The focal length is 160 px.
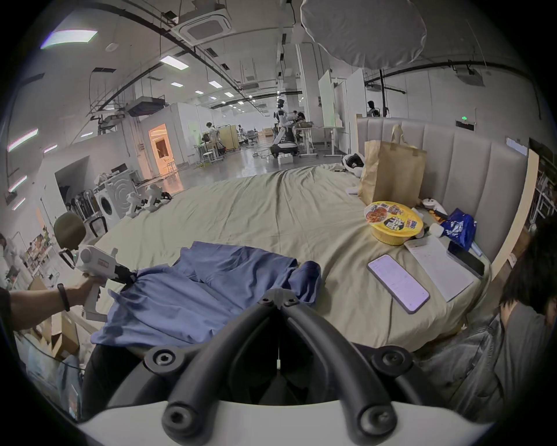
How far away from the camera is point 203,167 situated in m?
5.076

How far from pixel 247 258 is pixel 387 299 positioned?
1.147 feet

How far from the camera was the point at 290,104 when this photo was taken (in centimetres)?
577.8

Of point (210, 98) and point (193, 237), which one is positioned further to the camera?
point (210, 98)

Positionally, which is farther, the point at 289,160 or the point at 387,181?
the point at 289,160

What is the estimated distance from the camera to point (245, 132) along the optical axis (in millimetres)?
6334

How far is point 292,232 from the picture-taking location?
0.513 m

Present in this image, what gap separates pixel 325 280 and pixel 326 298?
0.164 ft

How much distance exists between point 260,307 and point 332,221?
0.487 meters

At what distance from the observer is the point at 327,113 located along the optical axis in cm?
349.6

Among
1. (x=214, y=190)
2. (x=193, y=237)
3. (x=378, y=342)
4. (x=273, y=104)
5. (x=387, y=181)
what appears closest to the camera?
(x=378, y=342)

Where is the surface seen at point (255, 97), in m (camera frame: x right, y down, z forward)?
(-0.998, -5.426, 5.743)

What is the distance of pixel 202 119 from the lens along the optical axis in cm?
589.2

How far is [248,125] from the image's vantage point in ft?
20.728

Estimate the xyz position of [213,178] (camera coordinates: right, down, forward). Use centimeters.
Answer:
(-151.7, -103.4, 354.9)

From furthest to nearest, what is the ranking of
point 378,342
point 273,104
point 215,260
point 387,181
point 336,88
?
point 273,104 → point 336,88 → point 387,181 → point 215,260 → point 378,342

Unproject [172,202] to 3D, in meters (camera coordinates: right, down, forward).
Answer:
(-0.726, -0.145, 0.976)

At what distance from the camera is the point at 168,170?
6.050m

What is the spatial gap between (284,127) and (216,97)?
4.591m

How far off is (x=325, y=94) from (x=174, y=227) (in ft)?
15.104

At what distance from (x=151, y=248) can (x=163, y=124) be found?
7861mm

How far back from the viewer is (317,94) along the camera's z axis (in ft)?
14.681

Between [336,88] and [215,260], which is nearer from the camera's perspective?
[215,260]
